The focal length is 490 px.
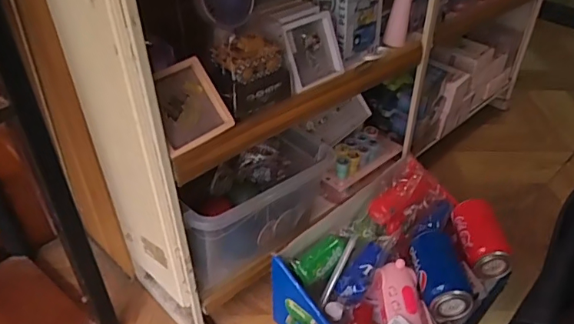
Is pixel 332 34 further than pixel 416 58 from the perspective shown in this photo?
No

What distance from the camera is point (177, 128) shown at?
53.9 cm

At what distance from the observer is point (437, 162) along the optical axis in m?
1.05

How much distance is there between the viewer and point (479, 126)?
1.18 meters

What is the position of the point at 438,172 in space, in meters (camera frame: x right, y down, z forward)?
(0.316, 0.022, 1.004)

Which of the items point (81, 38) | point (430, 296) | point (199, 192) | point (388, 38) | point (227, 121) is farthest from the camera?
point (388, 38)

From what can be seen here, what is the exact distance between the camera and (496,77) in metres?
1.11

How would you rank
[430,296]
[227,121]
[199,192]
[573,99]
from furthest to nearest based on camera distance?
[573,99] → [199,192] → [430,296] → [227,121]

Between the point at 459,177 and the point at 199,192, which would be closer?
the point at 199,192

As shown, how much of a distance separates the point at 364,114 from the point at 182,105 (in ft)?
1.37

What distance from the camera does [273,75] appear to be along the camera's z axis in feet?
1.96

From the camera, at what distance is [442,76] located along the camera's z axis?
91.9cm

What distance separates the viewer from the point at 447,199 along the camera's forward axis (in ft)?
2.61

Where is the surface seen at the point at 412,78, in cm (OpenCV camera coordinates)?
(23.1, -15.4, 89.7)

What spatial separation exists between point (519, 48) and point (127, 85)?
977 mm

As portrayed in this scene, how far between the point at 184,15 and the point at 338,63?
211mm

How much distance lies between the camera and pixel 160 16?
645 millimetres

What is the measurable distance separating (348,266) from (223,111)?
0.31 m

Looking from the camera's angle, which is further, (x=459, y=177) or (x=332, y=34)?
(x=459, y=177)

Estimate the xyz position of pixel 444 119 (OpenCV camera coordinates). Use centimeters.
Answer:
(31.9, -8.5, 97.9)

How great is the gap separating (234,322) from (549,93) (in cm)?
105.0

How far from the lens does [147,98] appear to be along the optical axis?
47.1 centimetres

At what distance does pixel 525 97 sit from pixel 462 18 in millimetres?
568
